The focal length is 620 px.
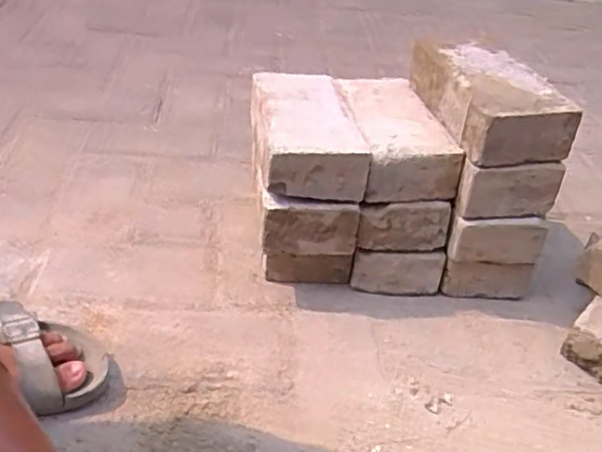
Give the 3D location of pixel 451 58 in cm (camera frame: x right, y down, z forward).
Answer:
(17.1, -19.0, 70.1)

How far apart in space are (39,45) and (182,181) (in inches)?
23.13

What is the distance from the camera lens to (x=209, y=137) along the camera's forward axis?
0.989 m

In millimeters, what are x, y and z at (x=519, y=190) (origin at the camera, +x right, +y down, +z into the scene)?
(231, -37, 656)

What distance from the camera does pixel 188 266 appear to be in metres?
0.755

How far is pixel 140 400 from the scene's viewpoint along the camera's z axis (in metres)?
0.609

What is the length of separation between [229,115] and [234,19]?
0.426 meters

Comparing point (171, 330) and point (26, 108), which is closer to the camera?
point (171, 330)

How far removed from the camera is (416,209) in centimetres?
67.6

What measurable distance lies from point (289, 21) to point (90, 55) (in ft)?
1.497

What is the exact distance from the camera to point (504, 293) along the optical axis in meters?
0.739

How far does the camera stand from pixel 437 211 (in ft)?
2.240

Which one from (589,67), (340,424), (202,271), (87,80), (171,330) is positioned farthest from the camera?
(589,67)

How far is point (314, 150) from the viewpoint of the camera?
0.617 metres

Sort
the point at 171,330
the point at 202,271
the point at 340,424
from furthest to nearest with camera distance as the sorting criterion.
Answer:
1. the point at 202,271
2. the point at 171,330
3. the point at 340,424

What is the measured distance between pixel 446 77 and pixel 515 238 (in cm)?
19.4

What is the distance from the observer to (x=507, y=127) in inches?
24.01

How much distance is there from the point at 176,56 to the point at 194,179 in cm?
43.6

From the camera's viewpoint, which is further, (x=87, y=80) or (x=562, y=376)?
(x=87, y=80)

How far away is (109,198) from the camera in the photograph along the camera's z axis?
0.859 metres

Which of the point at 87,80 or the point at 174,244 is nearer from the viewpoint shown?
the point at 174,244

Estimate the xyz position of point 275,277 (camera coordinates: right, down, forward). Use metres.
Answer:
(-0.031, 0.061, 0.735)

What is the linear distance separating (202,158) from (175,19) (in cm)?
60.5
